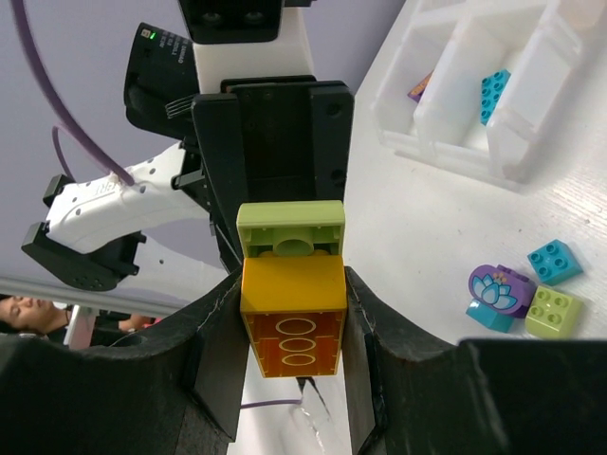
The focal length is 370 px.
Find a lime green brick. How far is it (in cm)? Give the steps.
Location: (298, 227)
Edge pixels: (238, 230), (343, 227)
Span in the image = √((343 − 238)² + (230 − 227)²) = 105 px
Physical span ≈ 3.2 cm
Distance = focal length × physical span ÷ span in the image = 370 × 3.2 ÷ 105 = 11.3 cm
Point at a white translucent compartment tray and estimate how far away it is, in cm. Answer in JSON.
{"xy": [462, 40], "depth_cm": 45.0}
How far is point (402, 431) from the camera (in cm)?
5.4
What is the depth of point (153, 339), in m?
0.07
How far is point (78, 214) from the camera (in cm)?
37.4
